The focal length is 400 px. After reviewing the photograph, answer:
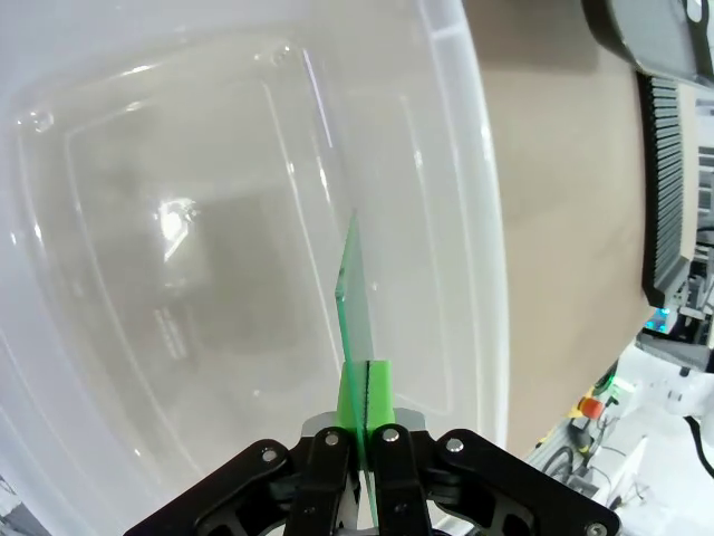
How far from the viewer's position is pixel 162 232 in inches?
7.45

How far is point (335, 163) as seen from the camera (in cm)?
23.2

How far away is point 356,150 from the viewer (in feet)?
0.779

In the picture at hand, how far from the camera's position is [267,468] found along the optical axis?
10.0 centimetres

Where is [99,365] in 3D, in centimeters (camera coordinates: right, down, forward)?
(-13.7, 4.9, 18.2)

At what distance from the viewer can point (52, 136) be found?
0.148m

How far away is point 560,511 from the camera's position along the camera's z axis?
0.246 feet

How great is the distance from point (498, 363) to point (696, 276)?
103.16 inches

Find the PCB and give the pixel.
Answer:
(351, 290)

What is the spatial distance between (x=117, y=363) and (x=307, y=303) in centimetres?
11.6

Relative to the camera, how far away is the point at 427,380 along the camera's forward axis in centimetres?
31.1

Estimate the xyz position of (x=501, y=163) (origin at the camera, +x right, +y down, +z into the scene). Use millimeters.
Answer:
(118, -90, 308)

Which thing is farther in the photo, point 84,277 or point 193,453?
point 193,453

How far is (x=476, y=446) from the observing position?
0.344 feet

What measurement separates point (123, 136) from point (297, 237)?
0.111 meters

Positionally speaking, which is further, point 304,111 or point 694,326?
point 694,326

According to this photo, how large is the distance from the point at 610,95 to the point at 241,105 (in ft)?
1.454

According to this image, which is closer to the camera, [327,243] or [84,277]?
[84,277]
